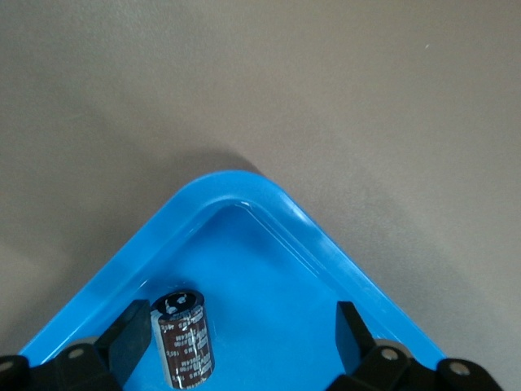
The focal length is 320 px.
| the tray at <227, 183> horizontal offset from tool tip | Left: 0.6 centimeters |
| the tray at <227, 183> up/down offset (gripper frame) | Up: 7.1 centimeters |
